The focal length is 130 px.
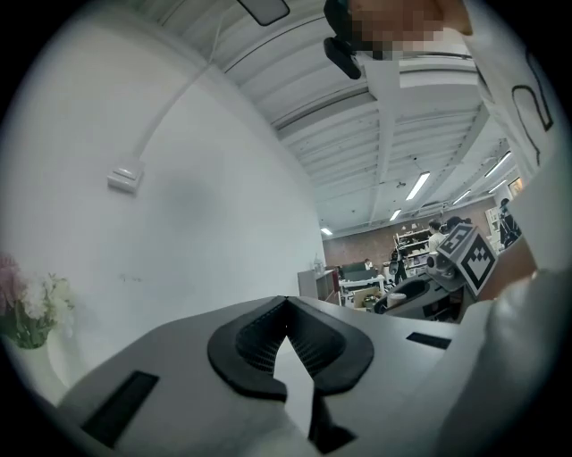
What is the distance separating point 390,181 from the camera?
8.375 feet

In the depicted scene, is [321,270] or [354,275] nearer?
[321,270]

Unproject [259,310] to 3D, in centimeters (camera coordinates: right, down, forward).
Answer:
(-1.9, 5.6, 8.2)

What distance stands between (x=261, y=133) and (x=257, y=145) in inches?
9.36

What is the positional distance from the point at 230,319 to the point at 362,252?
18.441 feet

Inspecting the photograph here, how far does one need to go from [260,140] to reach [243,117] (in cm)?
23.8

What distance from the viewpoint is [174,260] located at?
0.337 metres

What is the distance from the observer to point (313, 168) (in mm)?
2232

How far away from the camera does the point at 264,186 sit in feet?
3.035

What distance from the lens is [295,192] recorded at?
1.469 metres

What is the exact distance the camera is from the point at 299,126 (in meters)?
1.303

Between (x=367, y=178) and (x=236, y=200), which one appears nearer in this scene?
(x=236, y=200)

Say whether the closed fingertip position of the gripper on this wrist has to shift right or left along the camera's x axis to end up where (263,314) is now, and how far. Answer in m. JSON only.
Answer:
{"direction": "left", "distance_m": 0.024}

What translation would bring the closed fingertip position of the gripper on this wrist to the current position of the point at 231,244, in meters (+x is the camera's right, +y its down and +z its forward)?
(-0.249, 0.016, 0.448)

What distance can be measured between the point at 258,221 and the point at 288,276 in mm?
436

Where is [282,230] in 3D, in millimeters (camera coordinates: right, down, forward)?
(-35, 19, 997)

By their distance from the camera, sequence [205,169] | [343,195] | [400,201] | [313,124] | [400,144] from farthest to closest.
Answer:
[400,201]
[343,195]
[400,144]
[313,124]
[205,169]

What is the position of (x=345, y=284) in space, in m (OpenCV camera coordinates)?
(1.537, 1.496, 3.277)

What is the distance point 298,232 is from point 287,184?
19.65 inches

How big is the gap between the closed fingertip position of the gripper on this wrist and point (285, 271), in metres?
0.820

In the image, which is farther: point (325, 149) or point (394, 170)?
point (394, 170)

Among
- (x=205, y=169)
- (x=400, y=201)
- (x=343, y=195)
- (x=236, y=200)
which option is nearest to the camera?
(x=205, y=169)

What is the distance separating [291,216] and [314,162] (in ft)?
4.566

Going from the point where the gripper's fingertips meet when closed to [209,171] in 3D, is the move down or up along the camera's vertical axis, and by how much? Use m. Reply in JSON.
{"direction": "up", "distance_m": 0.305}

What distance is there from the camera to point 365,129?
1.478 metres

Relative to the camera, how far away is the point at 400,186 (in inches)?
88.12

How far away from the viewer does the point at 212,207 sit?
50.9 cm
